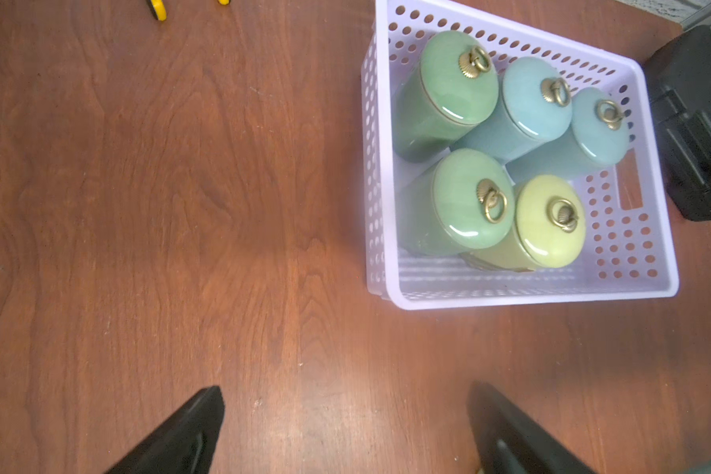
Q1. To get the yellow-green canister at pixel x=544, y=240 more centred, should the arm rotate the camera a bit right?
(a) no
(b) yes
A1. b

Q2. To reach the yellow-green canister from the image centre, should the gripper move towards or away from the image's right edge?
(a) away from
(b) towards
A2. b

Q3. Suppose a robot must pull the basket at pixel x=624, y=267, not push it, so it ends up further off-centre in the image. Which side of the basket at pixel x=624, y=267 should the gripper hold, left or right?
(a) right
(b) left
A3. a

